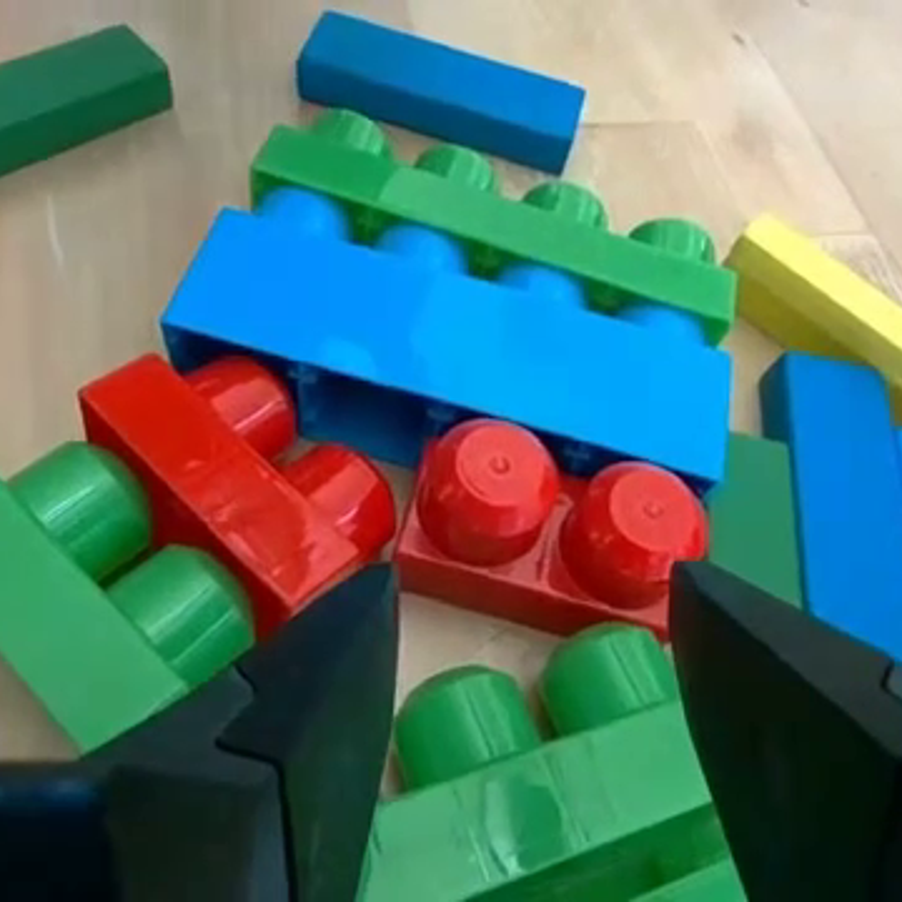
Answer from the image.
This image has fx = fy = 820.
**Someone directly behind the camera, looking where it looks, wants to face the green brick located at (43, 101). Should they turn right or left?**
left

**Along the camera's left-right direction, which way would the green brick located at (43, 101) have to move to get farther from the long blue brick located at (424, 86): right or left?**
left

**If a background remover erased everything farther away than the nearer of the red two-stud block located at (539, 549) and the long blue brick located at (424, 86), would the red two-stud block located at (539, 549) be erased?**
no

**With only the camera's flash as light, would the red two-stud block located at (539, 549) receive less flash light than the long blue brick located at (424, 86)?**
no

